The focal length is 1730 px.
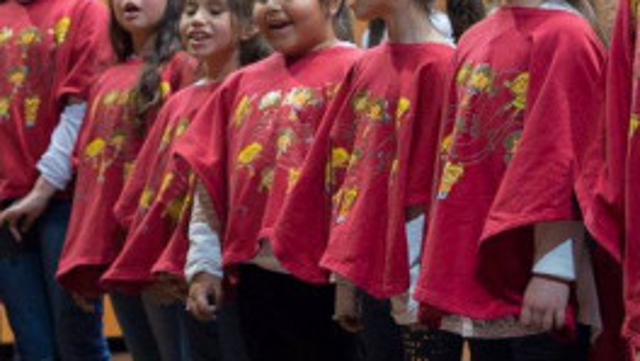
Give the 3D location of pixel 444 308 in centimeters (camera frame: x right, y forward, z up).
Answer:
(21, 296, -22)

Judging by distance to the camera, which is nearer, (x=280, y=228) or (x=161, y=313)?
(x=280, y=228)

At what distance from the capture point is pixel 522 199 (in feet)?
9.50

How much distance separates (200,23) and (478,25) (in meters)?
1.09

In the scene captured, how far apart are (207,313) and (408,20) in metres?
0.77

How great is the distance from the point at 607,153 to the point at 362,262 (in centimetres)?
62

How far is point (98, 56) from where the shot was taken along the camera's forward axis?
4500mm

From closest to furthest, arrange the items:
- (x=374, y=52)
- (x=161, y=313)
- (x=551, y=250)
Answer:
1. (x=551, y=250)
2. (x=374, y=52)
3. (x=161, y=313)

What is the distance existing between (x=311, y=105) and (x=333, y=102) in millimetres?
123

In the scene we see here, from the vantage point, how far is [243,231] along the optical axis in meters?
3.68

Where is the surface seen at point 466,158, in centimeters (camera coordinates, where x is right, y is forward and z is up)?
(26, 302, 4)

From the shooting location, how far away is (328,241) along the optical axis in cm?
350

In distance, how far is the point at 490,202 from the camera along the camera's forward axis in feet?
9.84

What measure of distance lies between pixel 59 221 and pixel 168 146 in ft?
1.83

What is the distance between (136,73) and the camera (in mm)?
4372

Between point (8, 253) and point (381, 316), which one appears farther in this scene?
point (8, 253)

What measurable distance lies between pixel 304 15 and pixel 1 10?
127 cm

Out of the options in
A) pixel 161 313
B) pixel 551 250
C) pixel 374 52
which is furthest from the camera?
pixel 161 313

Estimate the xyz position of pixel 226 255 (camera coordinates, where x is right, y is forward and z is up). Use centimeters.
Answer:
(-20, 367, -16)

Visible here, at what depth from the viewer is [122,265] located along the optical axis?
4031 millimetres

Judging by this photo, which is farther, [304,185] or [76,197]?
[76,197]

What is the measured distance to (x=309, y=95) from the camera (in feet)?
12.0

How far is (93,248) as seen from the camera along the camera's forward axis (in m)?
4.21
